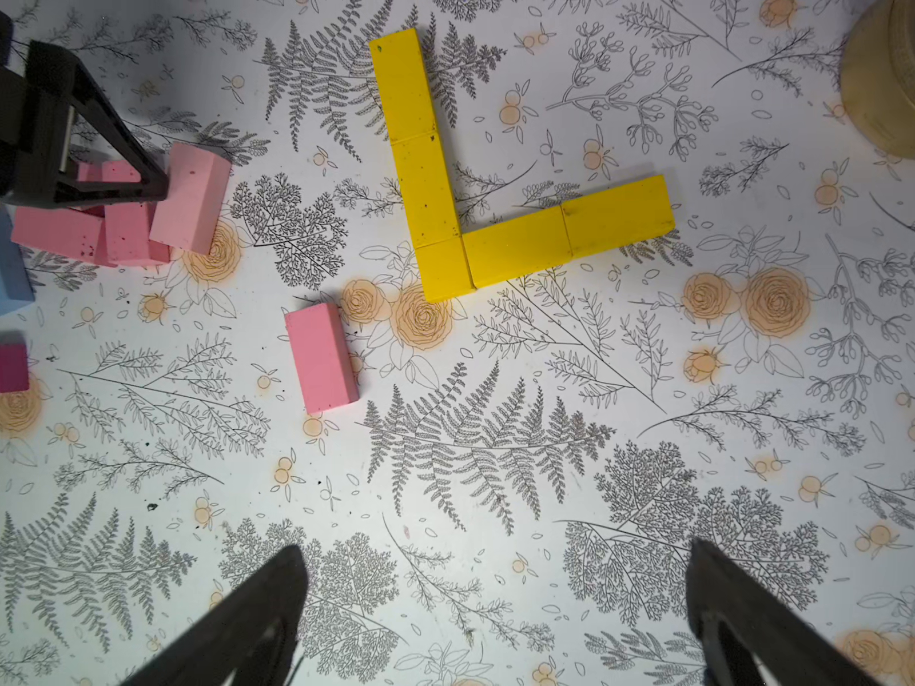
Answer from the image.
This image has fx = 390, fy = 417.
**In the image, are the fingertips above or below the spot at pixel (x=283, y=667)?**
Above

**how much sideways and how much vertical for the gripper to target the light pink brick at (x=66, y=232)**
Left 27.9 cm; up 3.8 cm

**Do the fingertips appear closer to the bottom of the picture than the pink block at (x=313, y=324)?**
Yes

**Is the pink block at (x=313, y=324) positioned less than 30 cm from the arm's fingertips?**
Yes

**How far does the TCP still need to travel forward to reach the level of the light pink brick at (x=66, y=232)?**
Approximately 18.9 cm

